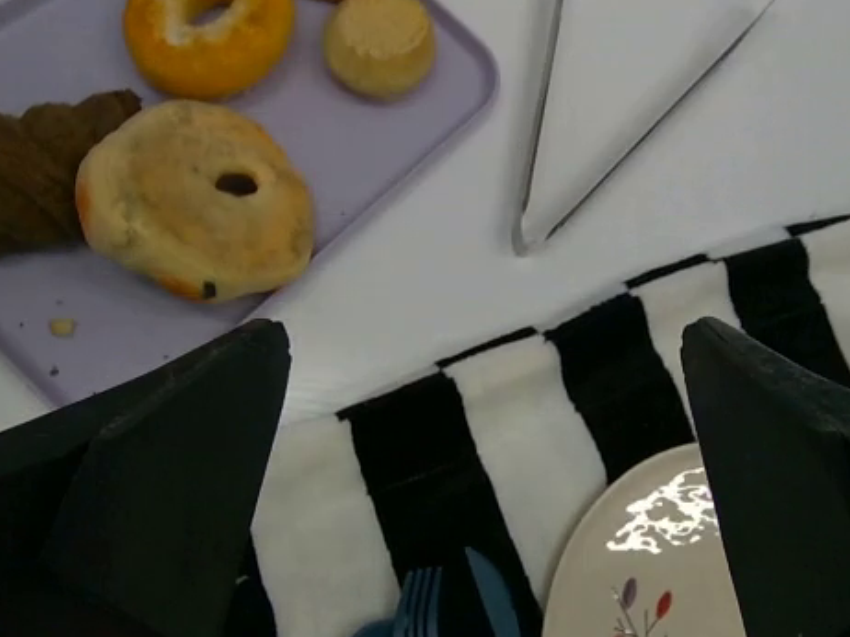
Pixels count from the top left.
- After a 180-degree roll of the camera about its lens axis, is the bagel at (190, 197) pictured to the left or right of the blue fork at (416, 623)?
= right
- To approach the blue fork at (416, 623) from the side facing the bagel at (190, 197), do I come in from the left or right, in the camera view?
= left
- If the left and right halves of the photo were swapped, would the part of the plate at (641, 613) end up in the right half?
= no
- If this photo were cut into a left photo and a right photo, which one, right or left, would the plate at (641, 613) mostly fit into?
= right
